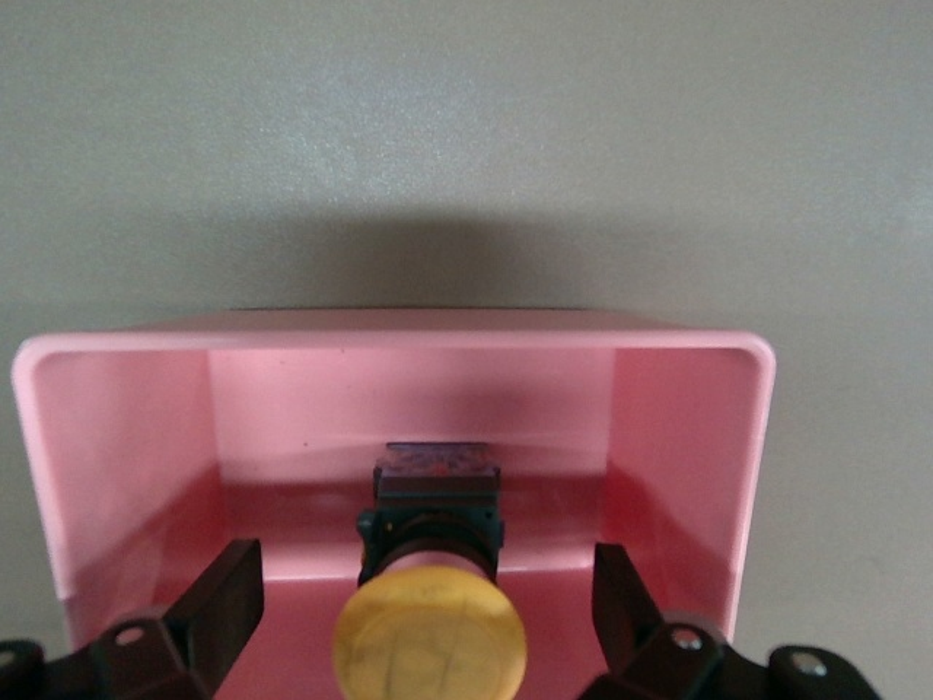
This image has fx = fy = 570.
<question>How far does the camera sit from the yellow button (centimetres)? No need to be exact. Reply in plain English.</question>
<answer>Looks like 11 centimeters.</answer>
